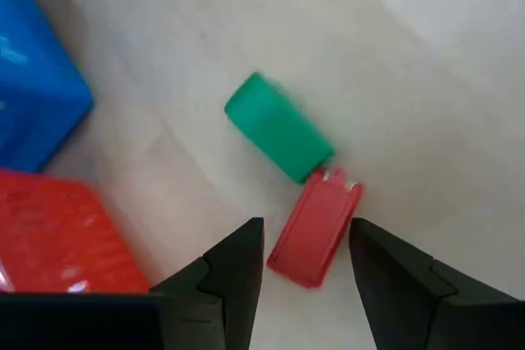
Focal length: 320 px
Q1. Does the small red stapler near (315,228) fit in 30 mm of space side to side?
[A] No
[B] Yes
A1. B

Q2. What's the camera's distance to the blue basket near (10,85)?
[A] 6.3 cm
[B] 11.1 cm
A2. B

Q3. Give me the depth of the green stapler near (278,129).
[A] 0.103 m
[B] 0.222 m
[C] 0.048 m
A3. A

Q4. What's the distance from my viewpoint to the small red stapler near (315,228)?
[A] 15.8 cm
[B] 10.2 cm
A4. B

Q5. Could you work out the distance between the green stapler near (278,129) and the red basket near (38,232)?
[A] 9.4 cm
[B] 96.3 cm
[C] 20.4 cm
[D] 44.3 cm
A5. A

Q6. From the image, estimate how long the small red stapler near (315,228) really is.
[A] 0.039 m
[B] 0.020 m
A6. A

